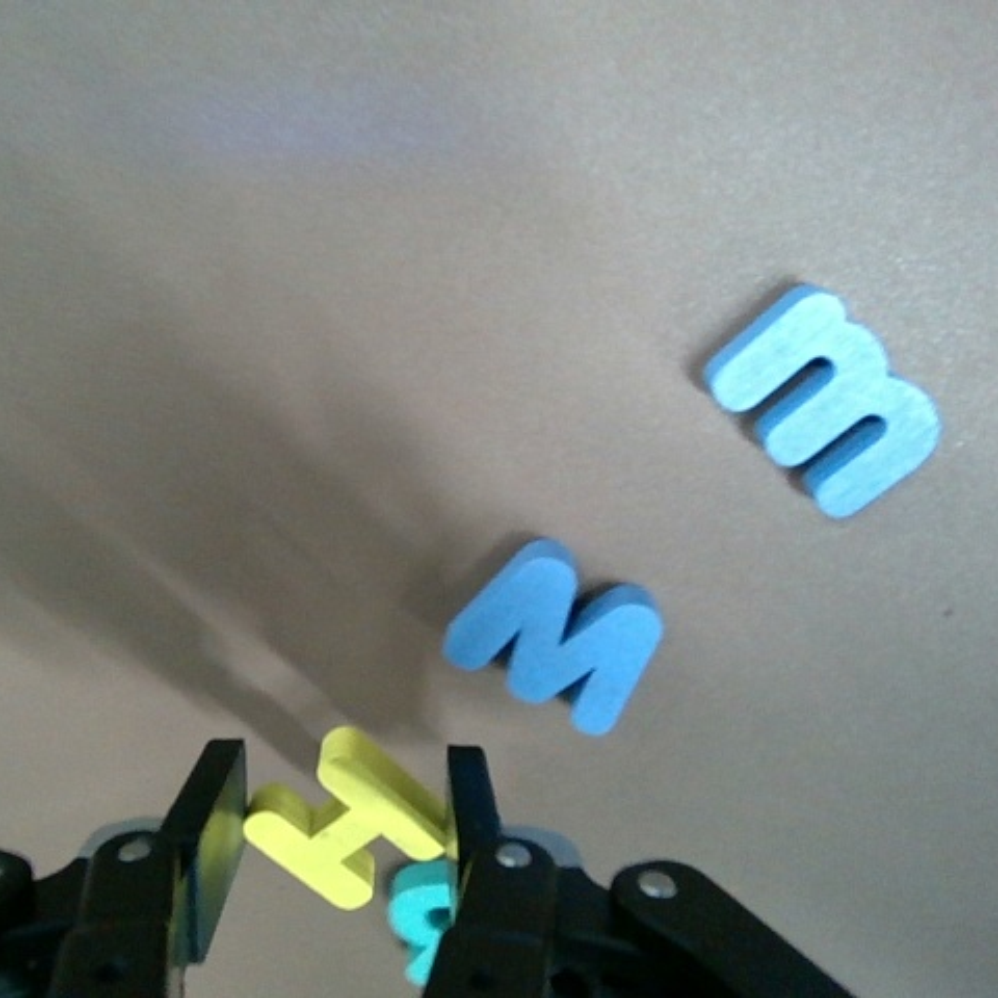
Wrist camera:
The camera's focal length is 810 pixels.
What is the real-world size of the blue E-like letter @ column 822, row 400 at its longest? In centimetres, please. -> 3.8
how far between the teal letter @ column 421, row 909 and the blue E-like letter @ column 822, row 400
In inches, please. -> 5.7
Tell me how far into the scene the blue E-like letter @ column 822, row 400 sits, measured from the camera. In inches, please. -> 5.3
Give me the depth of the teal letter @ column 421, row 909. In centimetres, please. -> 19.2
